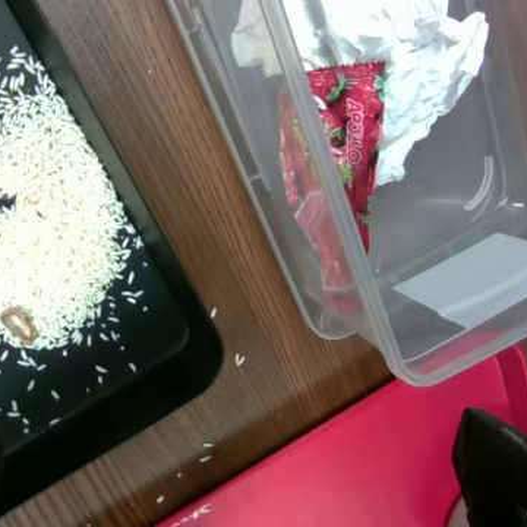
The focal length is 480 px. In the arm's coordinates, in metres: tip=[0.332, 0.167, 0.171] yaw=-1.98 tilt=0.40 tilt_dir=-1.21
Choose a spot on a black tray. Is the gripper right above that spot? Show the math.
Black tray: at (170, 341)
Where the gripper would land: (133, 269)
Error right in the image ~ 0.021 m
Error up in the image ~ -0.045 m
Image right, in the arm's axes = (cos(yaw), sin(yaw)) = (cos(-1.98), sin(-1.98)) = (-0.398, -0.917)
Image up, in the arm's axes = (-sin(yaw), cos(yaw)) = (0.917, -0.398)
Move = error right * image right + error up * image up = 0.021 * (-0.398, -0.917) + (-0.045) * (0.917, -0.398) = (-0.050, -0.001) m
New position = tip + move = (0.332, 0.167) + (-0.050, -0.001) = (0.282, 0.166) m
Distance to move = sqrt((-0.050)**2 + (-0.001)**2) = 0.050 m
Lined up (within 0.02 m)? 0.050 >= 0.02, so no
